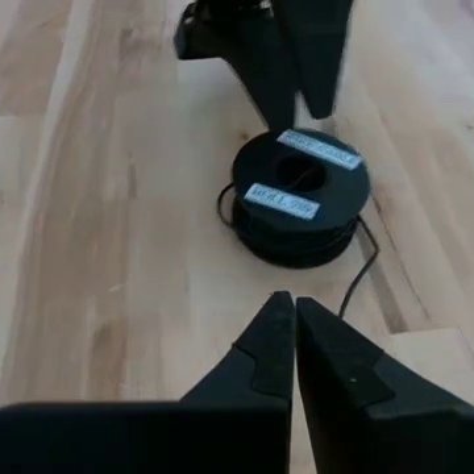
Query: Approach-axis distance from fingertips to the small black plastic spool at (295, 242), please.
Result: roughly 8.8 cm
